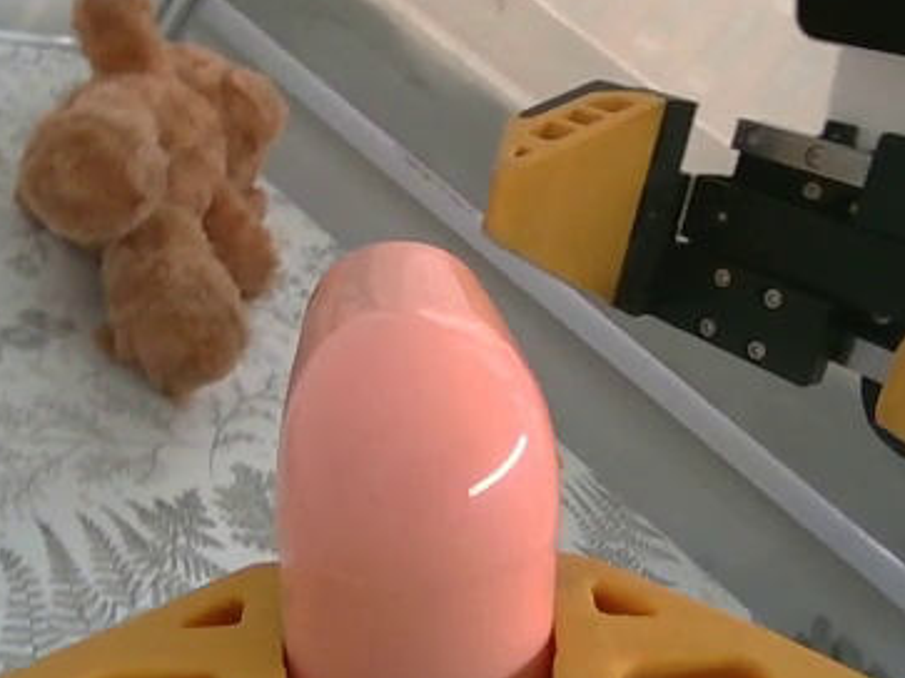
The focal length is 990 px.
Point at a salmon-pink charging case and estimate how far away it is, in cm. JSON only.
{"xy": [417, 472], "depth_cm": 6.5}
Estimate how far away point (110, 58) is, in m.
0.559
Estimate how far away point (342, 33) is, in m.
0.885
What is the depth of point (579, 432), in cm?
83.5
